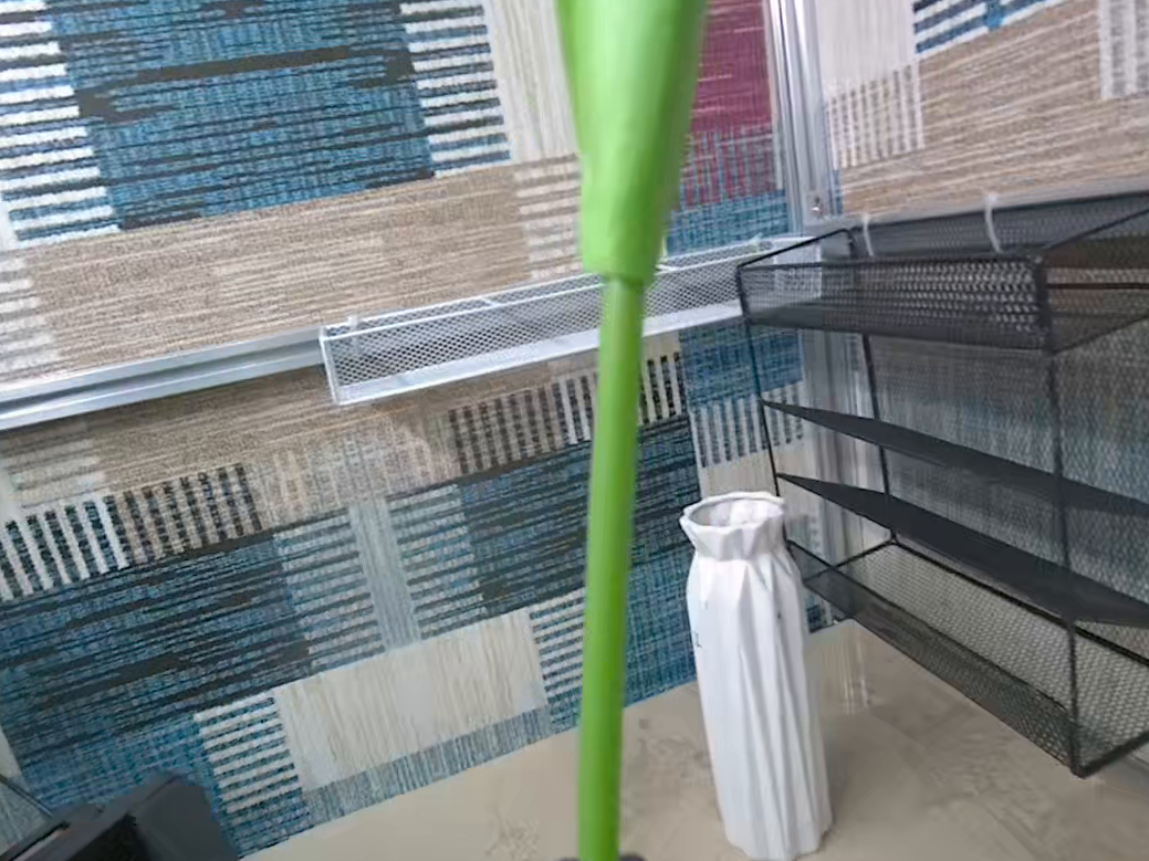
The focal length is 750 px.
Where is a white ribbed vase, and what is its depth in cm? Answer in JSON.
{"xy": [760, 680], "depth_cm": 49.4}
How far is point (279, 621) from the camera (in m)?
0.699
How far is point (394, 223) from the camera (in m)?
0.658
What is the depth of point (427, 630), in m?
0.746
